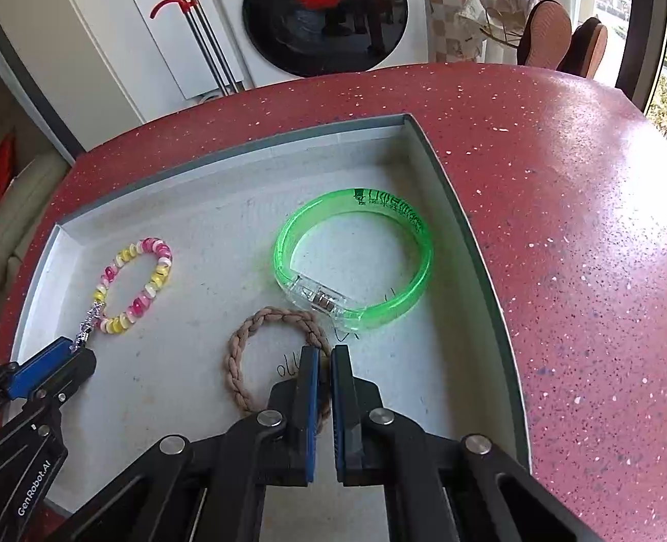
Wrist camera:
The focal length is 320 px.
* **distance from camera to the spot at pixel <201, 422>:** 125 millimeters.
* **distance from camera to the spot at pixel <101, 184>:** 271 millimeters.
* **distance from camera to the spot at pixel <326, 130>:** 169 millimeters.
* **distance from camera to the spot at pixel <352, 251>:** 158 millimeters.
